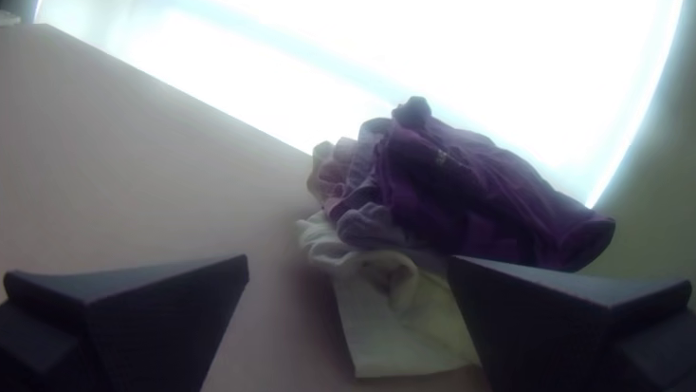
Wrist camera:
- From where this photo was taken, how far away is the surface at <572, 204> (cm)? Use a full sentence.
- Seen from the camera, the surface at <572, 204> lies at a depth of 33.3 cm.
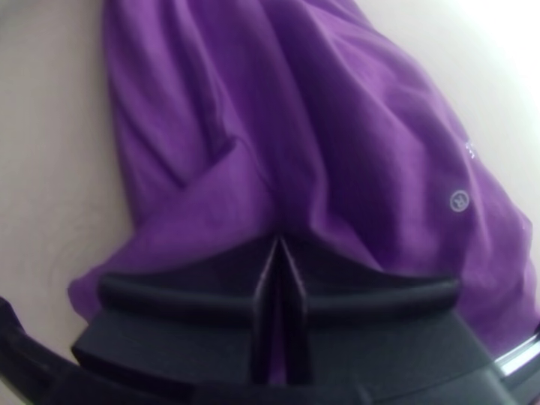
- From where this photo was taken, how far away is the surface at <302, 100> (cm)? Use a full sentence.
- Seen from the camera, the surface at <302, 100> lies at a depth of 10.8 cm.
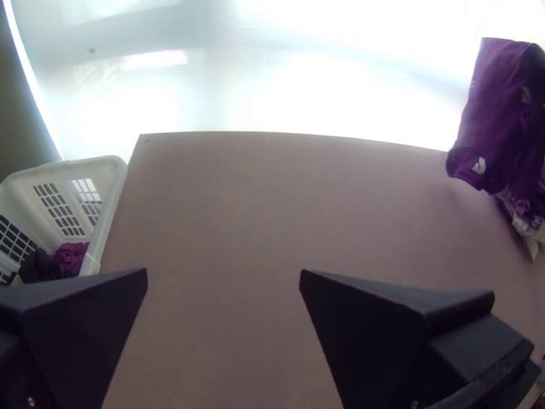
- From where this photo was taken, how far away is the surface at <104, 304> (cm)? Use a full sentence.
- Seen from the camera, the surface at <104, 304> lies at a depth of 6.4 cm.
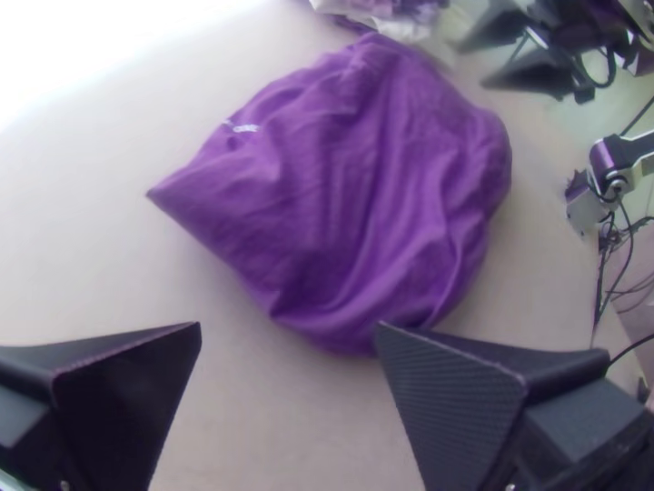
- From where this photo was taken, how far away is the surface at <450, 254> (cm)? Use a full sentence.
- Seen from the camera, the surface at <450, 254> lies at a depth of 19.1 cm.
